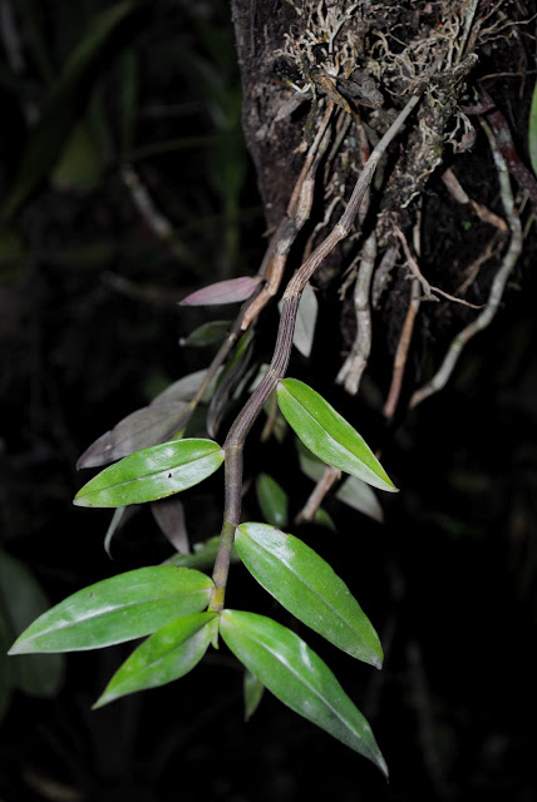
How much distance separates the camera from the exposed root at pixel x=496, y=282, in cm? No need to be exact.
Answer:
31 cm
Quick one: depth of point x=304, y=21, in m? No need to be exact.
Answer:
0.26 m
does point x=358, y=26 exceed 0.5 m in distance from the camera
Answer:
No
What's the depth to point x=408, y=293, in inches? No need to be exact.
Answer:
12 in
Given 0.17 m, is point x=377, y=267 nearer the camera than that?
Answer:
No
